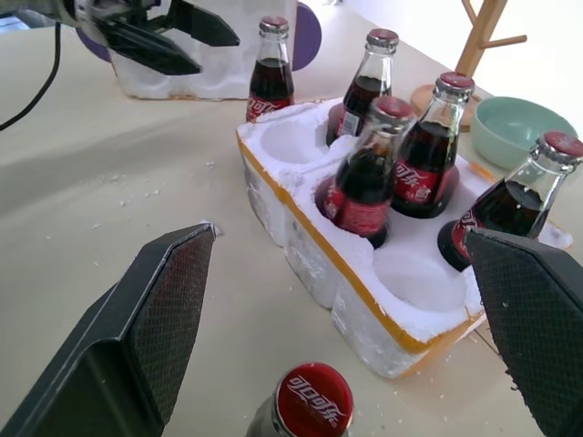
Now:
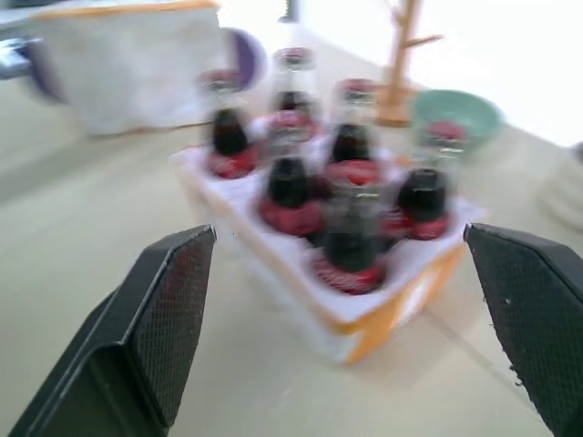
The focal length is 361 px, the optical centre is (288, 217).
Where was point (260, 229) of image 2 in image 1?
[320, 222]
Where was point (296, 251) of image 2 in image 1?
[362, 253]
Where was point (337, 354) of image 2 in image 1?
[389, 369]
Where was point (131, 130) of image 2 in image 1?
[176, 96]
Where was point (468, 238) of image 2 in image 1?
on the gripper
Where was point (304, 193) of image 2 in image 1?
[378, 190]
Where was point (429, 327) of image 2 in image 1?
[481, 351]
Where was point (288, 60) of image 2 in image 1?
[368, 40]
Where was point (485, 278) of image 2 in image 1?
on the gripper
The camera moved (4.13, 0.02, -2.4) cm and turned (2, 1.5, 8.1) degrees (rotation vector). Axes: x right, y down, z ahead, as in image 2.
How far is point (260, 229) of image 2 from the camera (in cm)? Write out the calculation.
In image 1: (320, 222)
Lens distortion: small
Corrected for the turn = (320, 222) rotated by (-2, -1.5, -8.1) degrees = (312, 231)
Disparity in x = 312 - 260 = 52 px
Pixels from centre = 312 - 288 = 24 px
Depth = (focal length · move right - pixels from centre · move ahead) / disparity = (361 · 4.13 - 24 · (-2.4)) / 52 = (1490.93 - (-57.6)) / 52 = 1548.53 / 52 = 29.8 cm
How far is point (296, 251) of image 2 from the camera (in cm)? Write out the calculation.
In image 1: (362, 253)
Lens distortion: small
Corrected for the turn = (362, 253) rotated by (-2, -1.5, -8.1) degrees = (358, 255)
Disparity in x = 358 - 296 = 62 px
Pixels from centre = 358 - 288 = 70 px
Depth = (focal length · move right - pixels from centre · move ahead) / disparity = (361 · 4.13 - 70 · (-2.4)) / 62 = (1490.93 - (-168)) / 62 = 1658.93 / 62 = 26.8 cm
